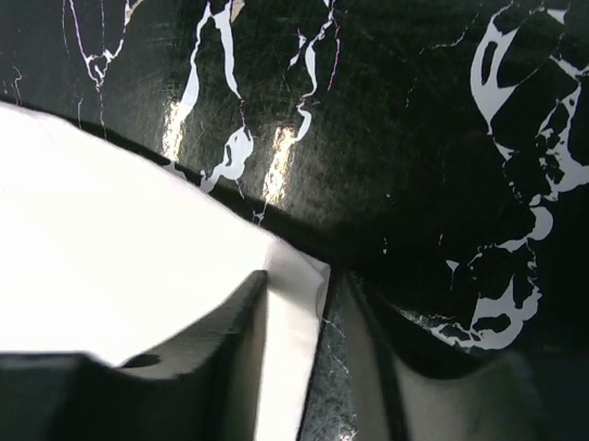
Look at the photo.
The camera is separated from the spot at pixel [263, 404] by 184 mm.
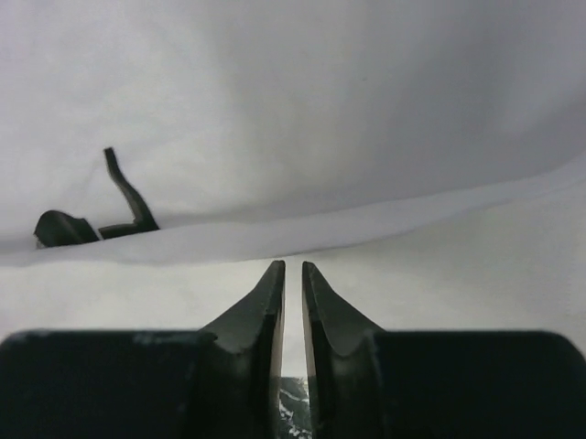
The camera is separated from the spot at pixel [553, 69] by 103 mm.
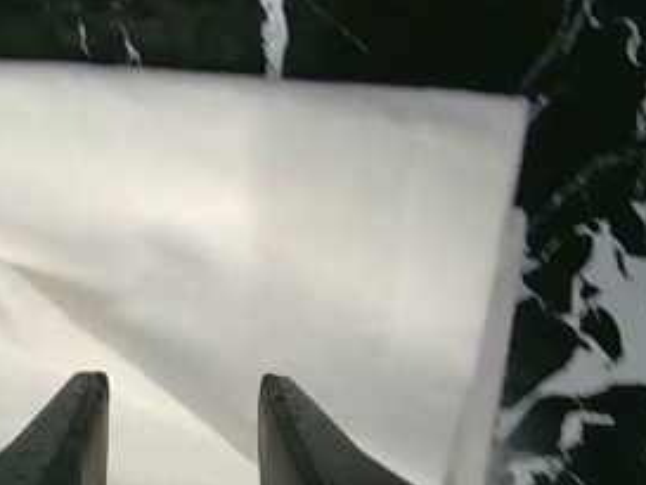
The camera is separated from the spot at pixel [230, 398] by 251 mm.
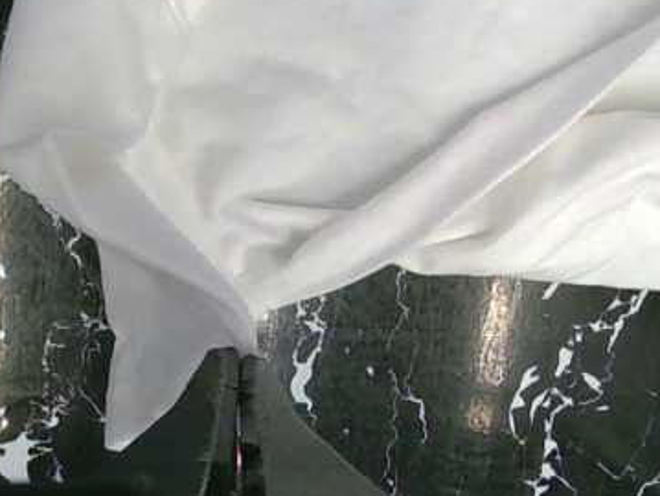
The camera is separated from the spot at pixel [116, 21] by 239 mm.
